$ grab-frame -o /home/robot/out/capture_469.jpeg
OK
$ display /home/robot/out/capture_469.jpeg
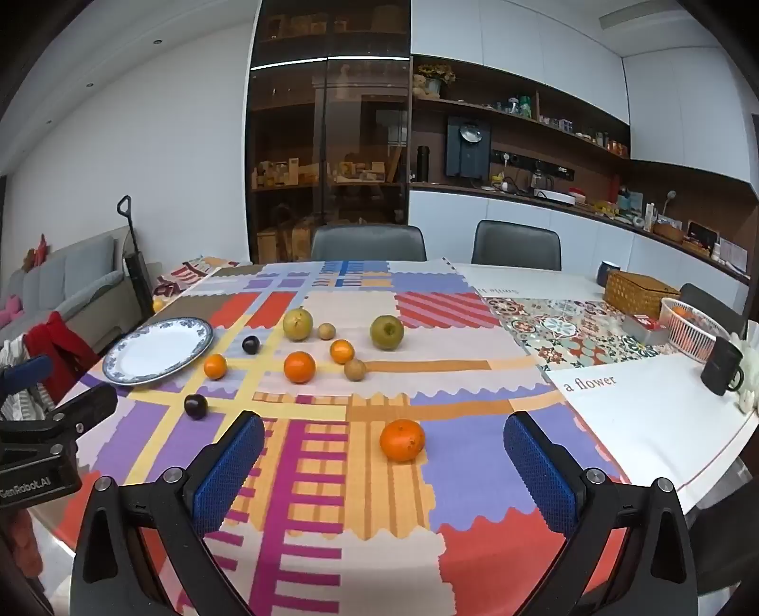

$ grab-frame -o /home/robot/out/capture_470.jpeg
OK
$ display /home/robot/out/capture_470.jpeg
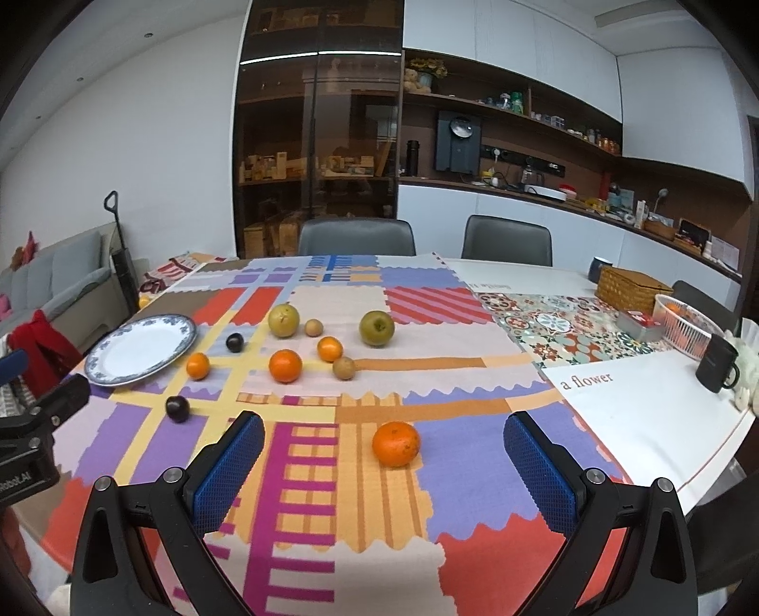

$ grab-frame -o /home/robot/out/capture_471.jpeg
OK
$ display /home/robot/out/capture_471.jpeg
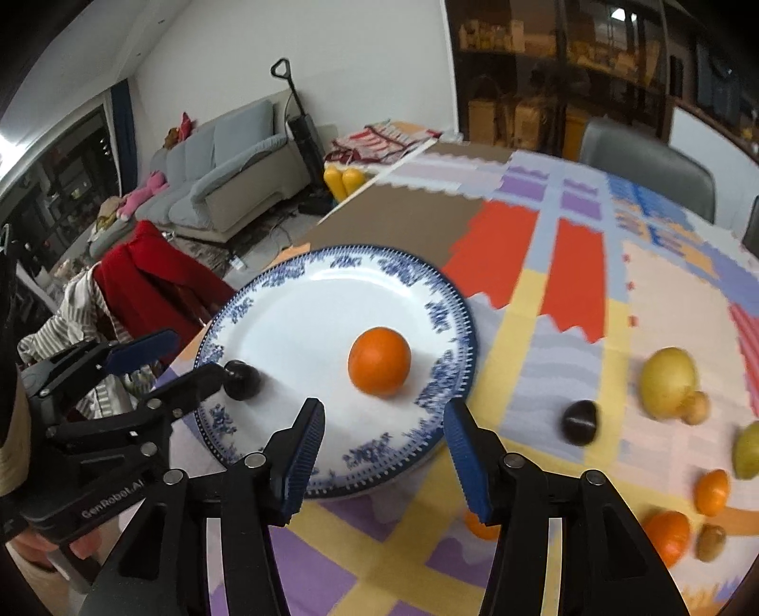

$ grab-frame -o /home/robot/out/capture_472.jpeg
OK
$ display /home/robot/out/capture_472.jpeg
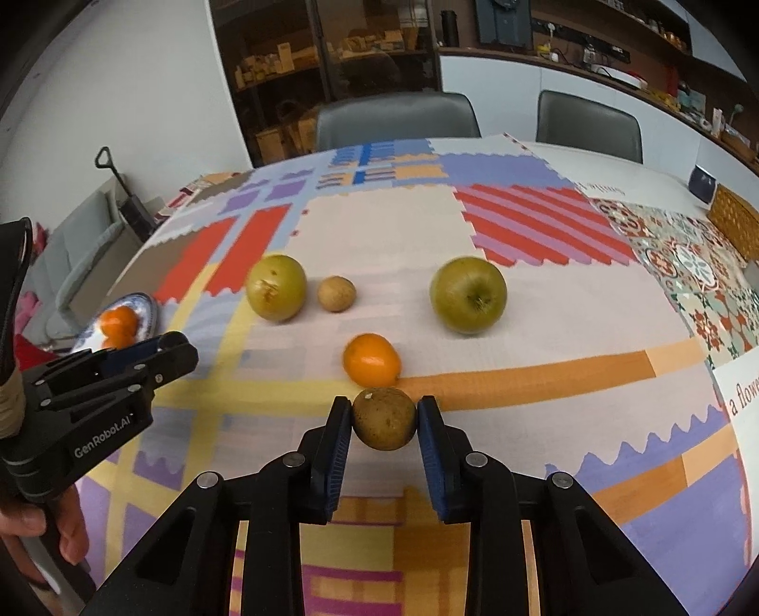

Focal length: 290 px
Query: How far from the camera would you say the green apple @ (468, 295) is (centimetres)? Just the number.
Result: 16.1
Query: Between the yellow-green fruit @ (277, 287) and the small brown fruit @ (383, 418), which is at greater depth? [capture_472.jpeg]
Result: yellow-green fruit
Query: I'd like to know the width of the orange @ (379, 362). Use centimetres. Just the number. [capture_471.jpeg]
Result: 3.6
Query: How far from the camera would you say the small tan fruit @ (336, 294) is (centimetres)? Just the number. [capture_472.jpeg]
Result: 20.1
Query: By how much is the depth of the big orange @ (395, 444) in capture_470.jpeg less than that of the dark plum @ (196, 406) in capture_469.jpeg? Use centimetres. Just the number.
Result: 4.5
